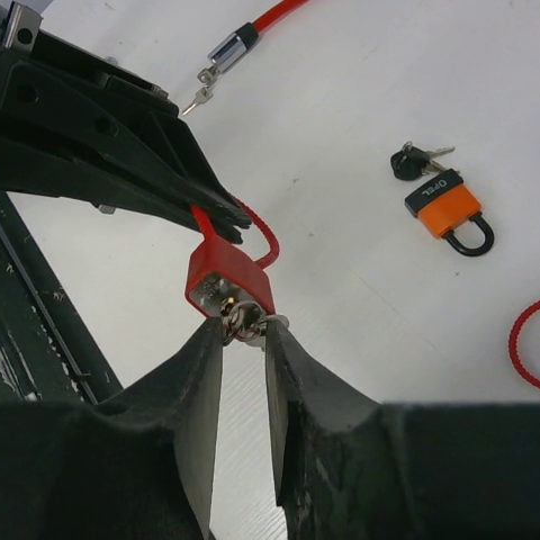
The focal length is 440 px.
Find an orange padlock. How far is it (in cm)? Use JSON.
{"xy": [442, 203], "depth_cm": 35.4}
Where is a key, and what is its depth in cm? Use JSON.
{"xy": [203, 96], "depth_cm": 51.0}
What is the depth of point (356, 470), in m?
0.037
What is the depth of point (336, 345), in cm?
37.2
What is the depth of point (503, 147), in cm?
36.9
